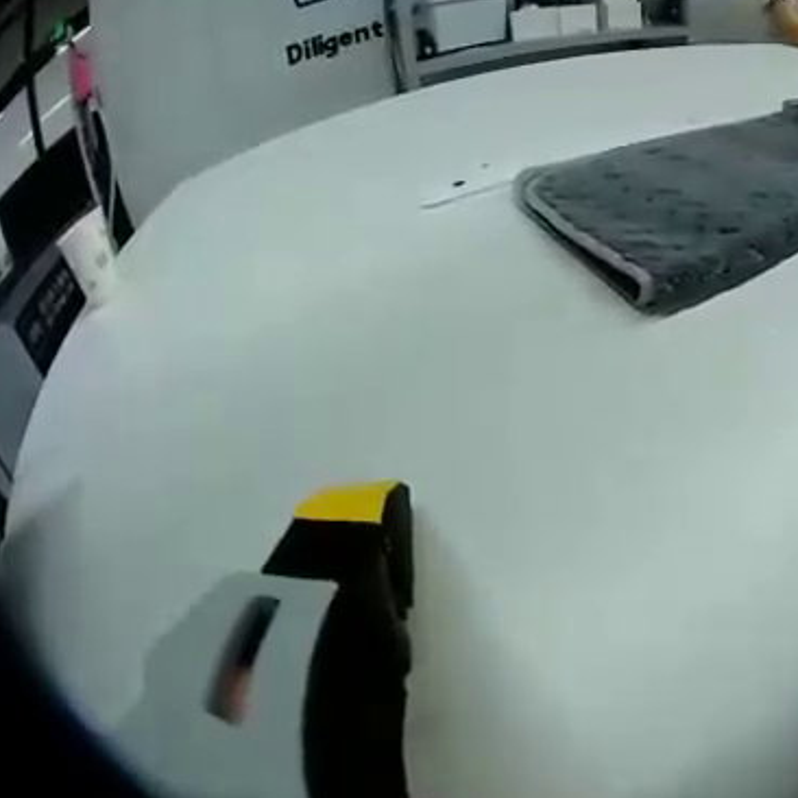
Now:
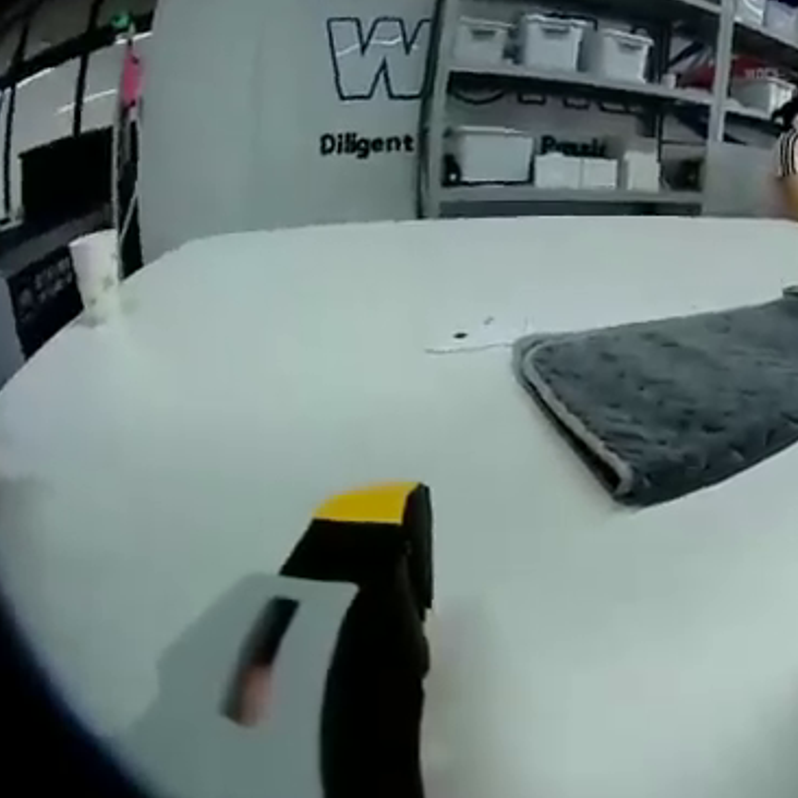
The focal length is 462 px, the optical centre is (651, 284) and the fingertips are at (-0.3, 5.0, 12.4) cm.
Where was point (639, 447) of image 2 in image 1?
[655, 254]
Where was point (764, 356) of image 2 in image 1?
[772, 163]
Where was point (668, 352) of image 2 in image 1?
[673, 164]
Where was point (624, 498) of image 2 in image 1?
[646, 307]
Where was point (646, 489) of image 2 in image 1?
[668, 295]
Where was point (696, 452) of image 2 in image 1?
[715, 254]
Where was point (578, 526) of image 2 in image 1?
[602, 341]
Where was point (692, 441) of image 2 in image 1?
[709, 244]
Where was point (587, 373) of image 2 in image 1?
[593, 192]
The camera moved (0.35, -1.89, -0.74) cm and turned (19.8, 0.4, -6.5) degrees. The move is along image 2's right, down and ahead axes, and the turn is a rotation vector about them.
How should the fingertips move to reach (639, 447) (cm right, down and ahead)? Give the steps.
Match in image 1: (655, 254)
Lens distortion: too large to triangulate
Estimated depth: about 20.5 cm
Right of the camera: about -0.6 cm
Down from the camera: about 7.6 cm
Offset = (right, down, depth) - fingertips = (-0.6, 7.6, 20.5) - (-0.3, 5.0, 12.4) = (-0.3, 2.6, 8.1) cm
Between the fingers? no
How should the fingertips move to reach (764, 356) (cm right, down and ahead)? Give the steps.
Match in image 1: (772, 163)
Lens distortion: too large to triangulate
Estimated depth: about 32.7 cm
Right of the camera: about 8.2 cm
Down from the camera: about 5.3 cm
Offset = (right, down, depth) - fingertips = (8.2, 5.3, 32.7) - (-0.3, 5.0, 12.4) = (8.5, 0.3, 20.3) cm
Between the fingers? no
